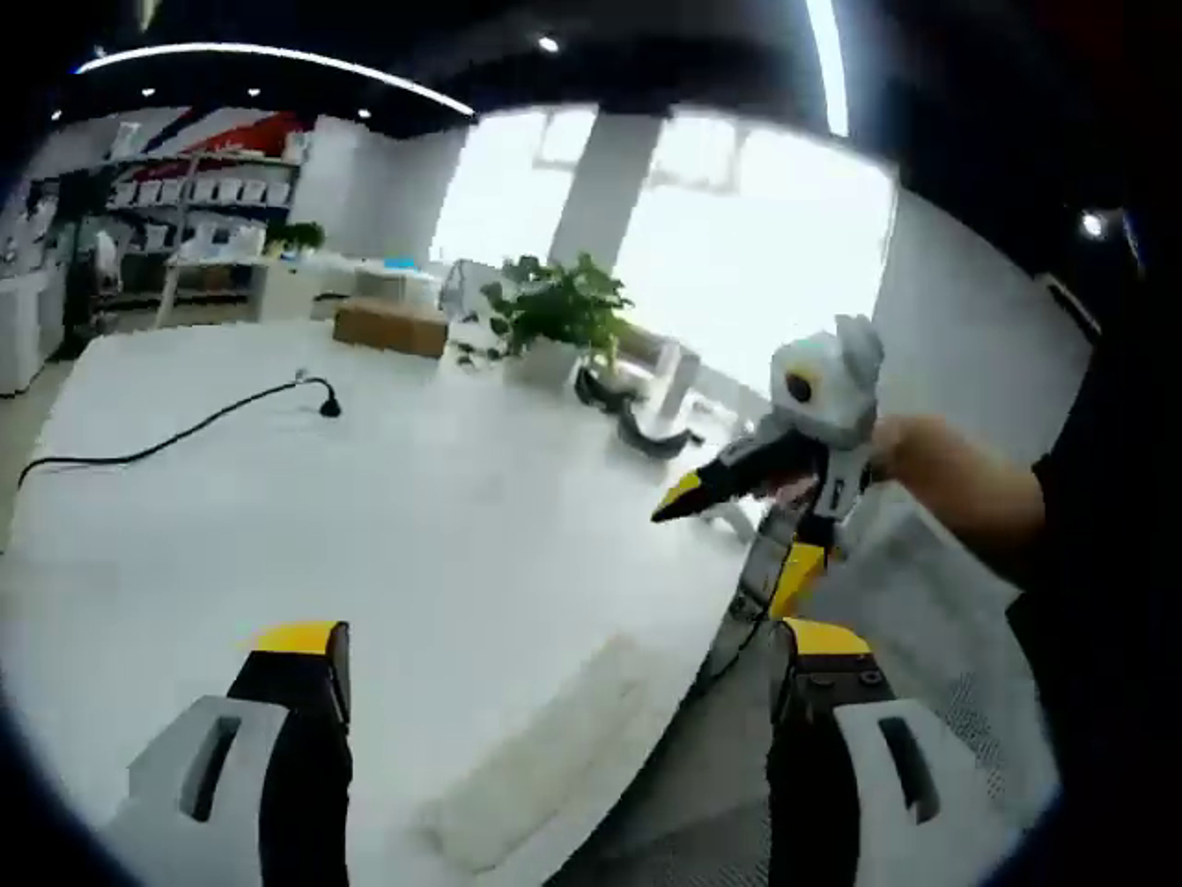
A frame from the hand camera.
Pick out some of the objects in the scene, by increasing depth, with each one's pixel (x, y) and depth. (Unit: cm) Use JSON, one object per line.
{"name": "brown cardboard box", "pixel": [379, 324], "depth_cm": 84.8}
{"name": "green potted plant", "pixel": [556, 315], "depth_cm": 98.8}
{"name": "green potted plant", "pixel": [281, 235], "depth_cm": 215.1}

